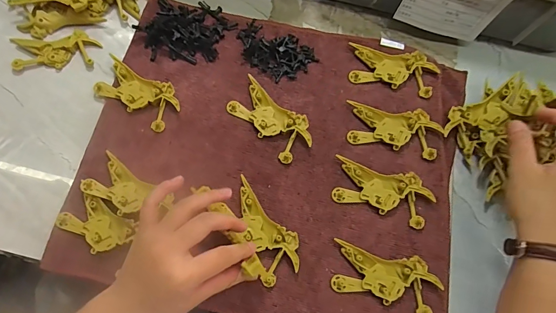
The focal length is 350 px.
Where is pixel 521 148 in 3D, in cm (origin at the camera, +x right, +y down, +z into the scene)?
(21.3, -0.7, 33.4)

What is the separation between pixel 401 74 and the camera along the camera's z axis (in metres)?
0.43

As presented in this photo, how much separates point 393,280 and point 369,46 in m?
0.27

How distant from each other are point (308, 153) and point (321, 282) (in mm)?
135

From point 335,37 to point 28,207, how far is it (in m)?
0.40

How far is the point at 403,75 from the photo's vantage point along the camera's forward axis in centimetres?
43.0

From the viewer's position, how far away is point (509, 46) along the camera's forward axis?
1.551 ft

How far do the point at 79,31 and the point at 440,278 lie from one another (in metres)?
0.48

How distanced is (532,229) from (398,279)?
0.384ft

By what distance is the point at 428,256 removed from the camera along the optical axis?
37.2 centimetres

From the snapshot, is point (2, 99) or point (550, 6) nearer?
point (2, 99)

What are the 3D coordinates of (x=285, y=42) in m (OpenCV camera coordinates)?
(0.006, -0.134, 0.420)

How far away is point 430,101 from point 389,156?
90mm

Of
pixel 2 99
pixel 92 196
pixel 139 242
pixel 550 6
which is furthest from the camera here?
pixel 550 6

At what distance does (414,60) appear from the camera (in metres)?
0.44

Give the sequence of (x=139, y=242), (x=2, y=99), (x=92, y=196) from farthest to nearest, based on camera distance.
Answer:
(x=2, y=99), (x=92, y=196), (x=139, y=242)

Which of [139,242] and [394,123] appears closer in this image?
[139,242]

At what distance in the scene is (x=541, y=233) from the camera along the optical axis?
30.7 centimetres

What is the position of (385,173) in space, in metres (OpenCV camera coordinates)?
(0.115, 0.019, 0.394)

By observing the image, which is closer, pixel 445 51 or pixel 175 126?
pixel 175 126

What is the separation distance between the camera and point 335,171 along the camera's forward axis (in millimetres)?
389

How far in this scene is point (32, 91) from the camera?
0.38 meters

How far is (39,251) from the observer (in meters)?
0.32
